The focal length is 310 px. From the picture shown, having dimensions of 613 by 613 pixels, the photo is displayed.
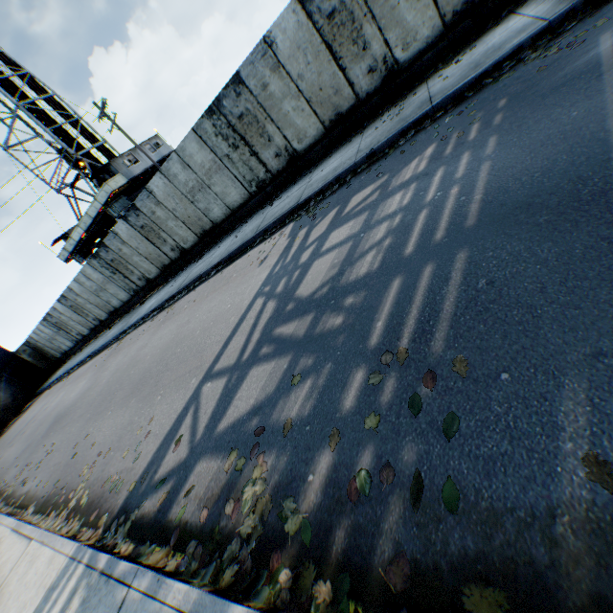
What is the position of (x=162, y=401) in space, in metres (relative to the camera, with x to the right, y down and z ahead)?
(-2.67, 1.76, 5.67)

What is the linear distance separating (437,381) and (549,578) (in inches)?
44.4

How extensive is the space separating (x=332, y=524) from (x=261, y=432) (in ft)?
4.28

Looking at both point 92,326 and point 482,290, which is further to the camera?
point 92,326

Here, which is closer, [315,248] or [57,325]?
[315,248]

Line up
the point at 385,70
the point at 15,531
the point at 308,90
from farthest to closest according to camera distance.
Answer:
the point at 308,90
the point at 385,70
the point at 15,531

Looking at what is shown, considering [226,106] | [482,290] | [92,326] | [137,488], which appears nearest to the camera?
[482,290]

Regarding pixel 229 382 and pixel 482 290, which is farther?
pixel 229 382

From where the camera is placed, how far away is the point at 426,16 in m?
7.33

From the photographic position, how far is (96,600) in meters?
2.84

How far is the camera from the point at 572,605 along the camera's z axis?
3.98ft

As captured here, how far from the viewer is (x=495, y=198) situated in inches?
126

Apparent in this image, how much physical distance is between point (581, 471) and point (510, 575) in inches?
22.7

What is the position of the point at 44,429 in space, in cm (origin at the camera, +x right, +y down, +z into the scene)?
(-1048, 492, 1226)

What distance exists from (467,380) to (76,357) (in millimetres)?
28177

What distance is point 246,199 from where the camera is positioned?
11.9 m

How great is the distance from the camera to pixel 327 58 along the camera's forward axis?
8312mm

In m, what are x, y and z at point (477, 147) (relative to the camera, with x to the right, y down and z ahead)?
(2.34, -2.18, 4.19)

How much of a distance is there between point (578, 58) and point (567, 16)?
69.6 inches

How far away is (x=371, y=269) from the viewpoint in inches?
153

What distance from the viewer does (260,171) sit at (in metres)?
11.0

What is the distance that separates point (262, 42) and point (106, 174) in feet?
75.0

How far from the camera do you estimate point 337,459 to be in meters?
2.37
